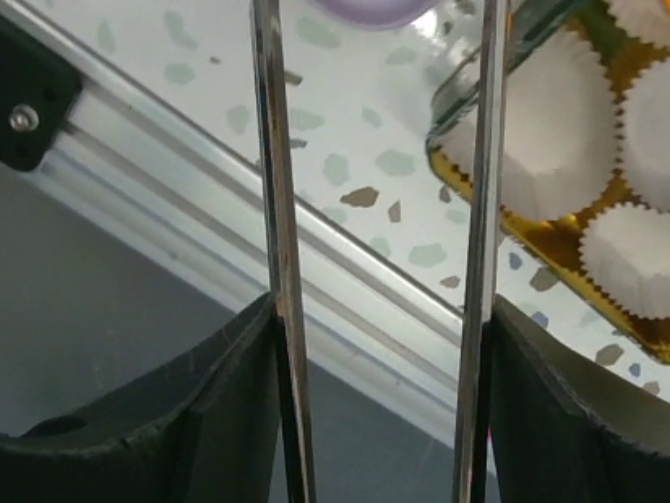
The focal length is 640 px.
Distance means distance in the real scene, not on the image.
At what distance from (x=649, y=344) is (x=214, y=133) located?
24.1cm

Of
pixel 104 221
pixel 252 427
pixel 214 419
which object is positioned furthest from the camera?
pixel 104 221

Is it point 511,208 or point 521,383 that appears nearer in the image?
point 521,383

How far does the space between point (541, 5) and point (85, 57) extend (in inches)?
8.39

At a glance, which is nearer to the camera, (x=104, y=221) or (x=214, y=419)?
(x=214, y=419)

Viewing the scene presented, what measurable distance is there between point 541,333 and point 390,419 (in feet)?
1.060

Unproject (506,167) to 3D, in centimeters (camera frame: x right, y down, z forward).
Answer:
(8.2, -4.0, 29.9)

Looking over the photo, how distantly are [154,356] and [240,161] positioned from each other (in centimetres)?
15.8

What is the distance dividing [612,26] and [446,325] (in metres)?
0.193

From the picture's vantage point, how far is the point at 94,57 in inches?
12.35

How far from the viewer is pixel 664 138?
278mm

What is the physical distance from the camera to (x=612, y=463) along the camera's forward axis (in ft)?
0.200

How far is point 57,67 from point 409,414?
0.936 feet

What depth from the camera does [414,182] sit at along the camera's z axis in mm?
323

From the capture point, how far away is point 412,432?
1.398 ft

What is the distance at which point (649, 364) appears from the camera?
1.203 ft

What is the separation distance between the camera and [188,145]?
1.088 feet

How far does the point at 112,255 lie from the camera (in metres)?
0.380

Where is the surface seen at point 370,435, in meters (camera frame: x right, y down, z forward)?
(0.025, 0.124, 0.434)

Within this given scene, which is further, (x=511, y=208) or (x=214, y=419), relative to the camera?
(x=511, y=208)

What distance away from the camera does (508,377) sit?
0.111m

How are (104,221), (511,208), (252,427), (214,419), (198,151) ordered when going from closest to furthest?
(214,419)
(252,427)
(511,208)
(198,151)
(104,221)

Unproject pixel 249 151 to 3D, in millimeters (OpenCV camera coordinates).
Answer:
(-43, -51, 329)
